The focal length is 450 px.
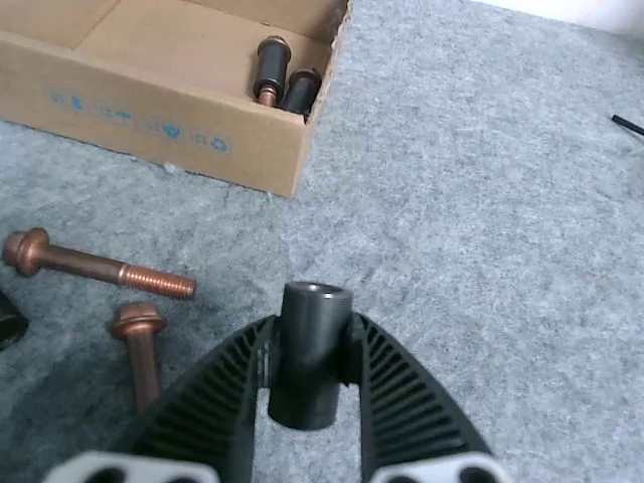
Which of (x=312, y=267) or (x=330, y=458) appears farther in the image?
(x=312, y=267)

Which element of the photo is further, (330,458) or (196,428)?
(330,458)

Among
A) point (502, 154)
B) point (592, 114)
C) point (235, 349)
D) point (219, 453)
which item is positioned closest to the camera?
point (219, 453)

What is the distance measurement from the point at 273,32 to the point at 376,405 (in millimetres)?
286

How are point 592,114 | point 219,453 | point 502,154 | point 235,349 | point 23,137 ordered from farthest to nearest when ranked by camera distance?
point 592,114 > point 502,154 > point 23,137 > point 235,349 > point 219,453

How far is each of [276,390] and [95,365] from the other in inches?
3.54

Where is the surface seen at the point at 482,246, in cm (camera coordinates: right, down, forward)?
(7.8, 0.2, 23.9)

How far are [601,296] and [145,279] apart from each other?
0.22m

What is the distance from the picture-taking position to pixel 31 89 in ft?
0.68

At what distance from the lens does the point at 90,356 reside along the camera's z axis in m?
0.17

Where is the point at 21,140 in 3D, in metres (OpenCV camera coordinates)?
(-0.155, -0.051, 0.226)

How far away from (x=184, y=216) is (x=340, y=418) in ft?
0.38

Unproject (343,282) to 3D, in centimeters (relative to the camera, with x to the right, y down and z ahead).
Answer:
(0.5, 1.9, 21.1)

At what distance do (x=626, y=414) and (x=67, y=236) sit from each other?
0.26 meters

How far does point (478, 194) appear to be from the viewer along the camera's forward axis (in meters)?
0.26

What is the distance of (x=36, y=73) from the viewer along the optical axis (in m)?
0.20

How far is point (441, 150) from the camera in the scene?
0.28m

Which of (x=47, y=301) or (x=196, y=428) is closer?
(x=196, y=428)

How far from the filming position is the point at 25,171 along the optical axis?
21.6cm

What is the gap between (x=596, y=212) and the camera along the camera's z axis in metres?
0.27

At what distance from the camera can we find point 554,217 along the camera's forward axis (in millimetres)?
261

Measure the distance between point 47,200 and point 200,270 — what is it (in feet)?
0.26

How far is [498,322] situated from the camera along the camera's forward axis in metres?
0.21
